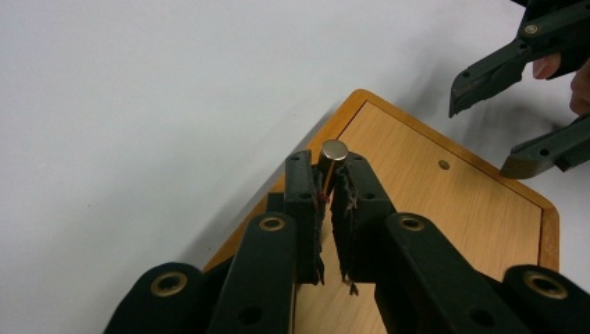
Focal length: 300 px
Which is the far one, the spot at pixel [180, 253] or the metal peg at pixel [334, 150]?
spot at pixel [180, 253]
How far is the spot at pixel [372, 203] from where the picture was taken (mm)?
70
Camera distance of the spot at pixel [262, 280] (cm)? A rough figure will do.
5
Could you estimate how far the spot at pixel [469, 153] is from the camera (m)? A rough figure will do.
0.16
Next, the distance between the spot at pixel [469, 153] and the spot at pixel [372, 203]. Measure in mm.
115
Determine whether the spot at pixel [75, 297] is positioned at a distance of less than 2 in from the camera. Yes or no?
no
